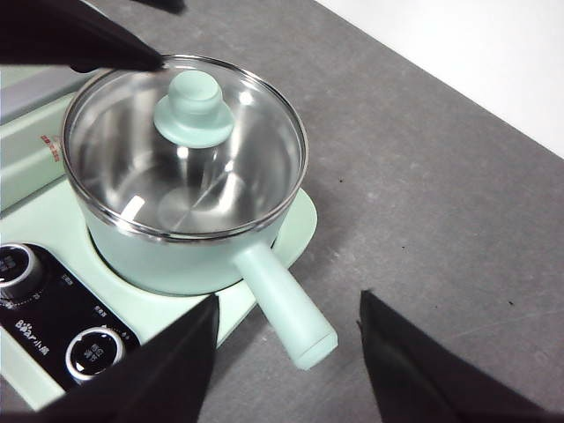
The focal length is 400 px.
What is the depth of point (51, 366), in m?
0.253
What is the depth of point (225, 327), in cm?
29.4
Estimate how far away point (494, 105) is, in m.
0.615
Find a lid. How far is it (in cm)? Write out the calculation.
Location: (120, 189)
Edge pixels: (63, 148), (307, 148)
Apparent size = 307 - 63 = 244 px
Actual size ≈ 15.4 cm
Depth = focal length · actual size / apparent size = 400 · 15.4 / 244 = 25.2 cm
